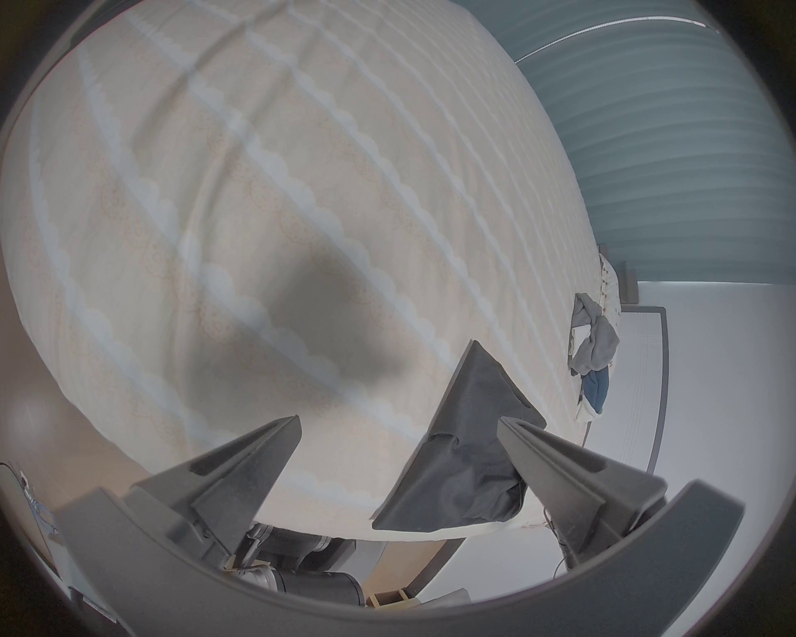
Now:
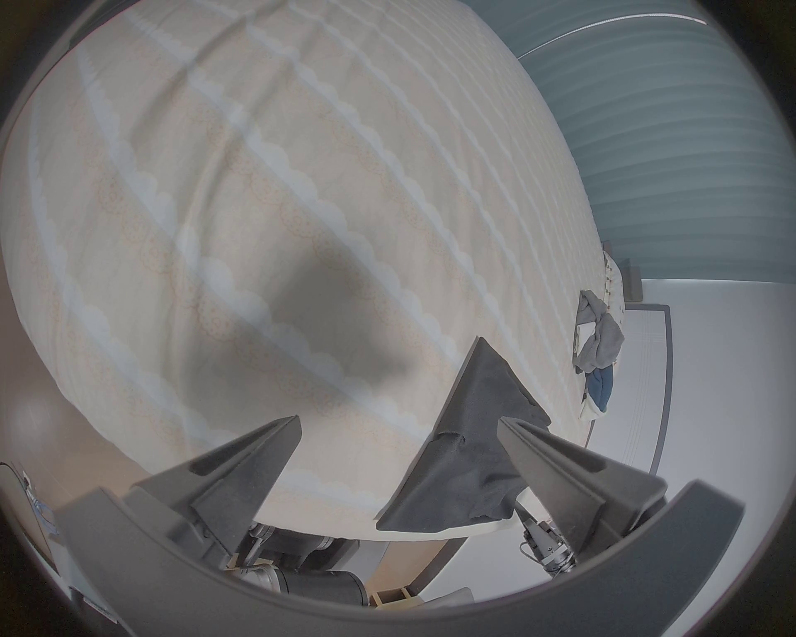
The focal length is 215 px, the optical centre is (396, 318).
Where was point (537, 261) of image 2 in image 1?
[531, 265]
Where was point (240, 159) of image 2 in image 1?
[240, 166]
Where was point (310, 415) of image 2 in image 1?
[308, 416]
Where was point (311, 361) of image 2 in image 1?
[309, 363]
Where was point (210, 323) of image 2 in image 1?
[211, 326]
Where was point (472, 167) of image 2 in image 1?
[467, 173]
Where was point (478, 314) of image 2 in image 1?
[472, 317]
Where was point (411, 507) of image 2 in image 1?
[406, 507]
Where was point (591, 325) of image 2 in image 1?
[586, 327]
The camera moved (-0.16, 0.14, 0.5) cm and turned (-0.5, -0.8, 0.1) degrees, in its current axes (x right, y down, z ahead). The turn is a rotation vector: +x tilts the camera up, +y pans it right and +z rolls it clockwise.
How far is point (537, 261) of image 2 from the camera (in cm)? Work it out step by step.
In image 1: (531, 265)
Lens distortion: too large to triangulate
Depth: about 30.9 cm
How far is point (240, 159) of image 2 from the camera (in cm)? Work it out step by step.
In image 1: (240, 166)
Lens distortion: too large to triangulate
Depth: about 9.5 cm
